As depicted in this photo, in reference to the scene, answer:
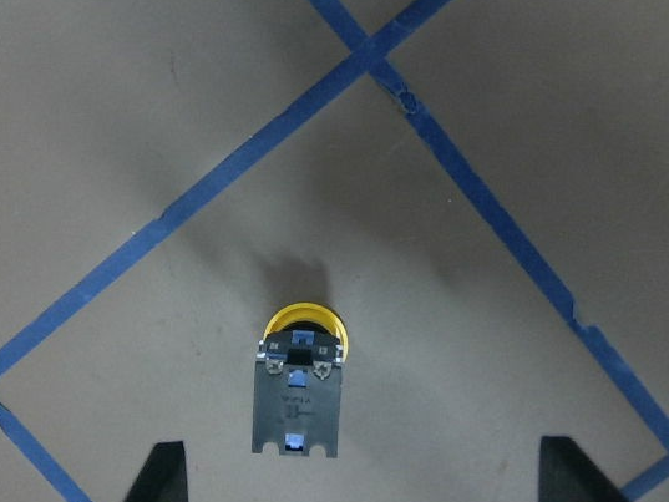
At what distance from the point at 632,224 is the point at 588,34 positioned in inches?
3.39

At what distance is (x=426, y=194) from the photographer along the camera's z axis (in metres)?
0.261

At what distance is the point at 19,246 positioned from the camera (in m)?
0.261

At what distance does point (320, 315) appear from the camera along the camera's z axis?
26.3 cm

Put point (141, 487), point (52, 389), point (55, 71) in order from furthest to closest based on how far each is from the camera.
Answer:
point (52, 389), point (55, 71), point (141, 487)

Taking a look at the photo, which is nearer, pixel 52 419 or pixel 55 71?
pixel 55 71

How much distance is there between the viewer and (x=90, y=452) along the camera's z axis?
0.906ft

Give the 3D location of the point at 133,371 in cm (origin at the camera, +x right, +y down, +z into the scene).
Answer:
(-9.5, 5.7, 27.0)

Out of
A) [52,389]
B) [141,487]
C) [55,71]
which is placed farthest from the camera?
[52,389]

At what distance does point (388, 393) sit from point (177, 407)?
0.100 m

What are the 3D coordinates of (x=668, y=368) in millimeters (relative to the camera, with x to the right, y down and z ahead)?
(155, 54, 274)

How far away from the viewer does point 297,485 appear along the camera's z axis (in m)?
0.280

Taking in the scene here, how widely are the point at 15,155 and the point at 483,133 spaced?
210mm

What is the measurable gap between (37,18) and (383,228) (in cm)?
17.8

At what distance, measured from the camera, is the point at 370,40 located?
0.251m

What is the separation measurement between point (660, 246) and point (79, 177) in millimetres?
264

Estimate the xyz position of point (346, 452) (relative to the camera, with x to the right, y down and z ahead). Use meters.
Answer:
(0.006, 0.096, 0.278)

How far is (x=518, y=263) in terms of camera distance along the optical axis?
10.45 inches

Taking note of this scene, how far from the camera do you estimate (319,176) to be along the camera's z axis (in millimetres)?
259

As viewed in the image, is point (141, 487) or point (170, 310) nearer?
point (141, 487)

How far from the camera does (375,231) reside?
0.263m

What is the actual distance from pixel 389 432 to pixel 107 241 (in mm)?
159
